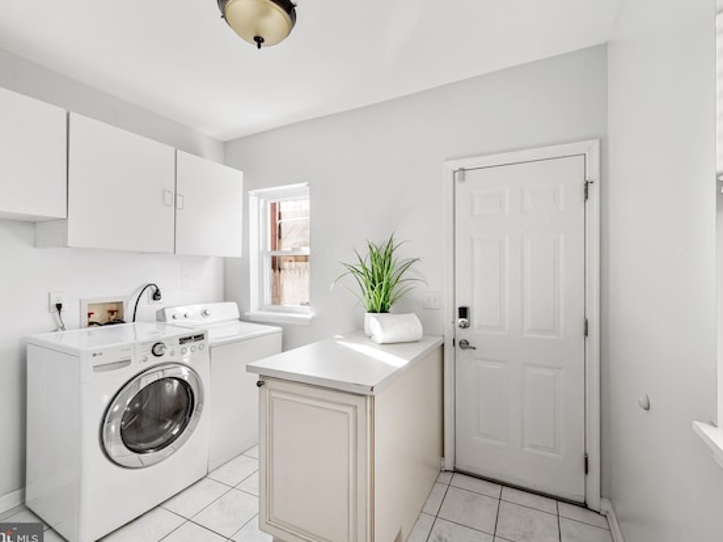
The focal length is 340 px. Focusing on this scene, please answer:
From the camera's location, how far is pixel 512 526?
1734 millimetres

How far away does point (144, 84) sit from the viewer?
2.39 metres

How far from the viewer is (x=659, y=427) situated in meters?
1.08

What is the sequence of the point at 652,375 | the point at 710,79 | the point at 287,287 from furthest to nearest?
the point at 287,287, the point at 652,375, the point at 710,79

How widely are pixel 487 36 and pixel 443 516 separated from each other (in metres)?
2.64

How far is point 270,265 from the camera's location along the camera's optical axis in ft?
10.9

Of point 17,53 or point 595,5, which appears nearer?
point 595,5

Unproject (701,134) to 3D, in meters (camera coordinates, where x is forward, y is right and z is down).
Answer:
(0.83, 0.86, -0.34)

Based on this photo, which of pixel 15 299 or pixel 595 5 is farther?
pixel 15 299

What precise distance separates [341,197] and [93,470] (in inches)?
87.0

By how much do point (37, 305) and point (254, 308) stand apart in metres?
1.50

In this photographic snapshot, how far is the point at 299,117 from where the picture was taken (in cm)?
286

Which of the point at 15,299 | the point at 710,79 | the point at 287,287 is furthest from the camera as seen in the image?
the point at 287,287

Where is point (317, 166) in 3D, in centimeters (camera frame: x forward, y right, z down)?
(285, -36, -87)

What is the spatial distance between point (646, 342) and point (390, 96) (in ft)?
7.09

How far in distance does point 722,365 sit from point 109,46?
2983 millimetres

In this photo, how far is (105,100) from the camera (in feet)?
8.19

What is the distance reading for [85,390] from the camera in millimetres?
1671

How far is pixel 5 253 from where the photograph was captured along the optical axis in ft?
6.56

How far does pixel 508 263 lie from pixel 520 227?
23cm

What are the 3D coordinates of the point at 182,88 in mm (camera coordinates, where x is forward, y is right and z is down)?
(2439, -1257, -1289)

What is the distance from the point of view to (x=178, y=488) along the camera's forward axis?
207 centimetres

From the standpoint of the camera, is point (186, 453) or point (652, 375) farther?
point (186, 453)
